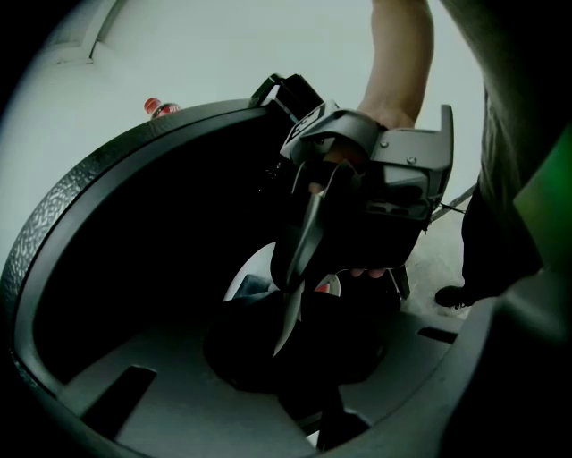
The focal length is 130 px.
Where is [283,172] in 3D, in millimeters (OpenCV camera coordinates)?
(-8, -91, 215)

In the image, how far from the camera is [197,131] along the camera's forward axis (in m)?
0.07

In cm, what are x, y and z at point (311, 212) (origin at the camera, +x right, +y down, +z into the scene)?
(1.8, -1.1, 10.2)

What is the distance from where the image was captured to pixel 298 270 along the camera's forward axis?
10.8 cm

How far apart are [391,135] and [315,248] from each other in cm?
11.0

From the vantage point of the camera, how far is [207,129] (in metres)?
0.08

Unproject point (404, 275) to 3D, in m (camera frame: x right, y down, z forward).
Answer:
(0.483, 0.204, 0.444)

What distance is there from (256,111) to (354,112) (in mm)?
113

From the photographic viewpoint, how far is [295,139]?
114 millimetres

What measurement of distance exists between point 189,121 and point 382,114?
0.560 feet

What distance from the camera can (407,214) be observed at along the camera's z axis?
10.4 cm

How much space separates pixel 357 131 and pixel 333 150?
1.21 inches

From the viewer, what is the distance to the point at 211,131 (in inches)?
3.19

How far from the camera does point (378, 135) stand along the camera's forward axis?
0.277 feet

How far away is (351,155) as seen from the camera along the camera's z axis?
10.1 centimetres

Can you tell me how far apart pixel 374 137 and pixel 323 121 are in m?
0.04

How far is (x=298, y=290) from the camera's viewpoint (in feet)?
0.36

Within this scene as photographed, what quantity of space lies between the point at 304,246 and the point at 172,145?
113mm
